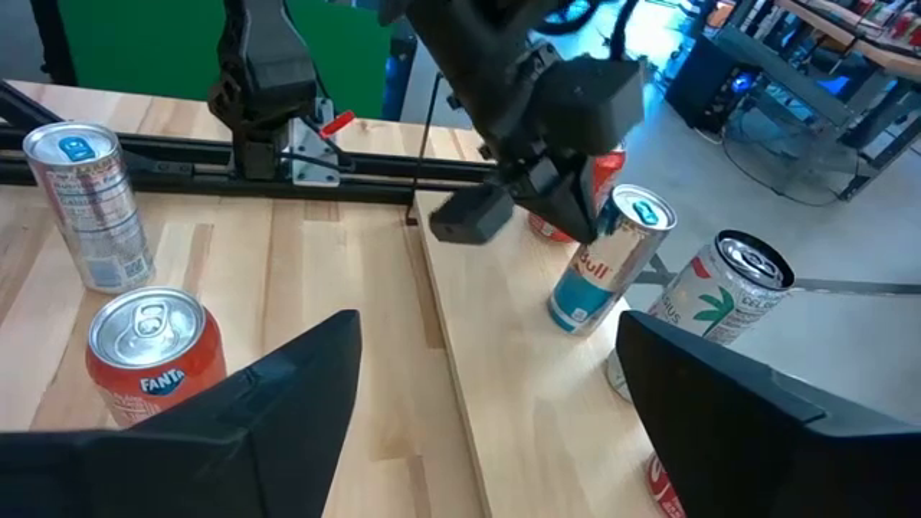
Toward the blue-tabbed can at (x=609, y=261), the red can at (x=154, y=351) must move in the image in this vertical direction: up.
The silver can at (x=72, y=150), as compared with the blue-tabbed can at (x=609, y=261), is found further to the left in the image.
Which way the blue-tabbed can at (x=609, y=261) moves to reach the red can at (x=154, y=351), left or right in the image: left.
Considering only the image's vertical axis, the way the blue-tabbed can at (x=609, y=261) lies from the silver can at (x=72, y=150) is down.
